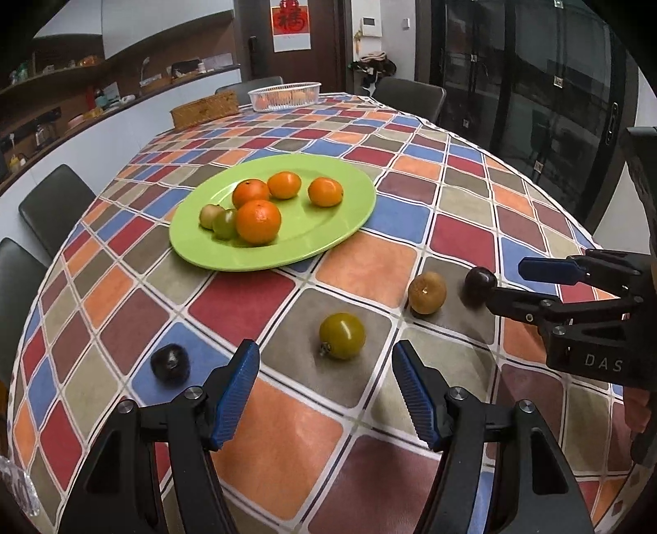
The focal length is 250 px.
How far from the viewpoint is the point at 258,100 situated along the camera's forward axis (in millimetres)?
664

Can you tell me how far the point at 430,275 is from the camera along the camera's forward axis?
15.7 centimetres

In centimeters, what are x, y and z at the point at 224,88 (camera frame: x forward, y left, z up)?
(91.7, 50.5, 95.3)

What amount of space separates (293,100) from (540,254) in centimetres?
81.5

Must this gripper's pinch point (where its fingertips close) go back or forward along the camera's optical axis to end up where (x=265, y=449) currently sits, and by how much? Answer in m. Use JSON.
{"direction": "back", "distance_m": 0.018}

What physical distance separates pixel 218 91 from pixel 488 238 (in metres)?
1.326

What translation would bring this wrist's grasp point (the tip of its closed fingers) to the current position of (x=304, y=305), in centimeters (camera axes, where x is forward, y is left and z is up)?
(4.6, 1.4, 1.6)

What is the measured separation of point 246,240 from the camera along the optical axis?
204mm

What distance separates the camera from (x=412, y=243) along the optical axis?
0.214m

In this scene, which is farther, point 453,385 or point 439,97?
point 439,97

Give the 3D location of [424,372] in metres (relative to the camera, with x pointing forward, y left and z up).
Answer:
(0.088, -0.038, -0.036)

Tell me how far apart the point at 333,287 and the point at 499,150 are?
1.520m

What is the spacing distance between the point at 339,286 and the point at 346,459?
119 millimetres

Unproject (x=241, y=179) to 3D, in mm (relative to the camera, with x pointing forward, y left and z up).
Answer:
(292, 108, 127)

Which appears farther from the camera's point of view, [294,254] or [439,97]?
[439,97]

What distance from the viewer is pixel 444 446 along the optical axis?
2.36 inches

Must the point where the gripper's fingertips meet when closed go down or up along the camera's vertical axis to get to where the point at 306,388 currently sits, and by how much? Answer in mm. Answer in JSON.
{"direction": "down", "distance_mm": 29}

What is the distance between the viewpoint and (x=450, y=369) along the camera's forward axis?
0.451ft

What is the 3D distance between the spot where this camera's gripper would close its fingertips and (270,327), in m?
0.051

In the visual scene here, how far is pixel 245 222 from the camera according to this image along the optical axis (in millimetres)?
193

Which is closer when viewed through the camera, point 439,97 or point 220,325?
point 220,325

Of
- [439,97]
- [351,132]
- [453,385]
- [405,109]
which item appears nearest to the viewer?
[453,385]

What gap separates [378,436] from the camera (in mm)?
116

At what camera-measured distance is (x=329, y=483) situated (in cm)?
9.9

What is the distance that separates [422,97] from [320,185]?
0.613 metres

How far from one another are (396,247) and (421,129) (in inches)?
17.87

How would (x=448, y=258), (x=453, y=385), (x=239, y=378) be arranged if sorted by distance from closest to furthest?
1. (x=239, y=378)
2. (x=453, y=385)
3. (x=448, y=258)
